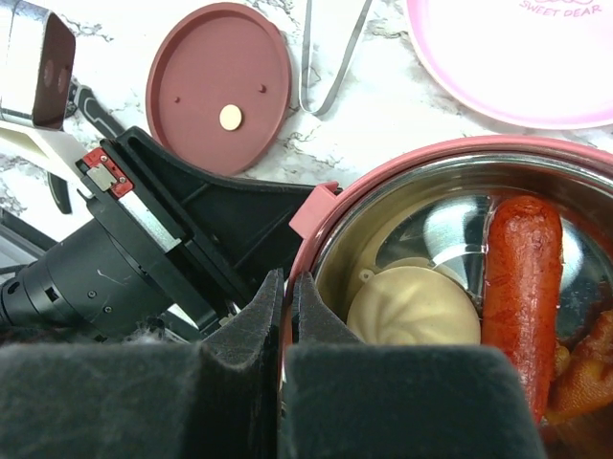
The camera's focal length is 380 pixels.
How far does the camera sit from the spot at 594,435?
About 0.147 m
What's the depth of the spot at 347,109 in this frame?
About 0.292 m
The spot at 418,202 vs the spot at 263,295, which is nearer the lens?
The spot at 263,295
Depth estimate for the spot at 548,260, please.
About 0.144 m
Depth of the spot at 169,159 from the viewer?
About 0.161 m
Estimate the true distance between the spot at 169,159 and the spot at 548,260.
About 0.160 m
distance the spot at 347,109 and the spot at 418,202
About 0.160 m
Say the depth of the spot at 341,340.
About 0.080 m
